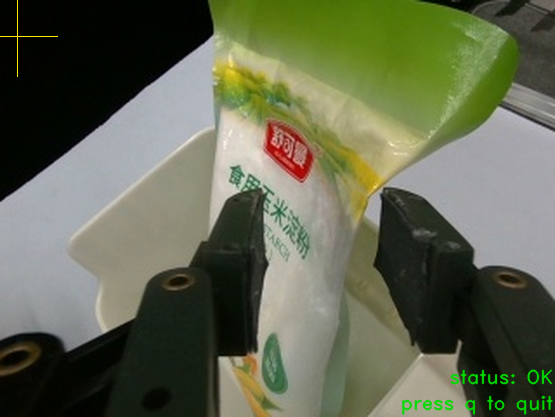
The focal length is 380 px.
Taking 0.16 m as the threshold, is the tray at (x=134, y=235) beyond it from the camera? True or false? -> True
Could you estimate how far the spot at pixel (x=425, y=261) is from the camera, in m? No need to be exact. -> Roughly 0.08 m
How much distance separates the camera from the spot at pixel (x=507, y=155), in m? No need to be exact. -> Roughly 0.27 m
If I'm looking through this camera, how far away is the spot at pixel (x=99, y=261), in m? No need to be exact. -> Roughly 0.24 m
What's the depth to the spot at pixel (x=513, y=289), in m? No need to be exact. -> Roughly 0.07 m
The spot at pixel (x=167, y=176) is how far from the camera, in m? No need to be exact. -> Roughly 0.24 m
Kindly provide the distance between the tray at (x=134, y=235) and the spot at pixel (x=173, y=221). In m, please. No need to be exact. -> Roughly 0.03 m
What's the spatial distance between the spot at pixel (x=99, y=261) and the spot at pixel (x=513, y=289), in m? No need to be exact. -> Roughly 0.23 m
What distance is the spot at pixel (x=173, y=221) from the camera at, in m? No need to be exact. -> Roughly 0.26 m
